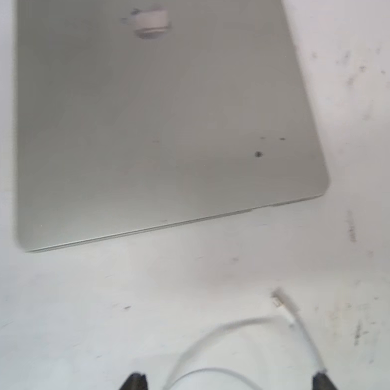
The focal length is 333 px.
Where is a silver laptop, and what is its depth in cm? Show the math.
Position in the image: (160, 87)
Edges: (15, 79), (303, 77)
Span in the image = √((303 - 15)² + (79 - 77)²) = 288 px
Actual span ≈ 21.7 cm
Depth = focal length · actual span / span in the image = 333 · 21.7 / 288 = 25.1 cm
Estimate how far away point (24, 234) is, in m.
0.223
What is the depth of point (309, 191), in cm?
22.9
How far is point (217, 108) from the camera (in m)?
0.244
